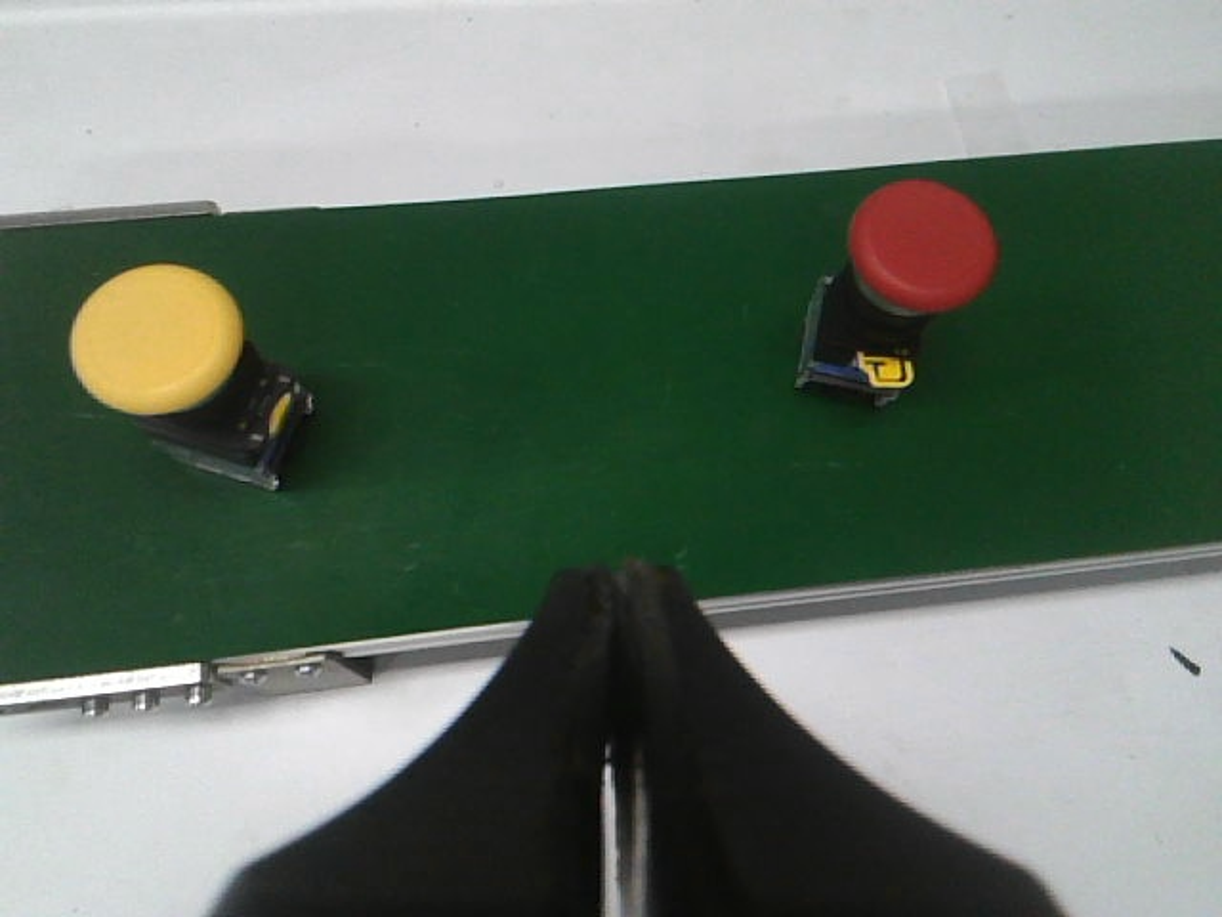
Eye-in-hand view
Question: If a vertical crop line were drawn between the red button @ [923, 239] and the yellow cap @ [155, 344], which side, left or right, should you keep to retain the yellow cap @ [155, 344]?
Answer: left

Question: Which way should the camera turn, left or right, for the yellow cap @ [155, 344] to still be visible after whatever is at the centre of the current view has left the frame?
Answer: left

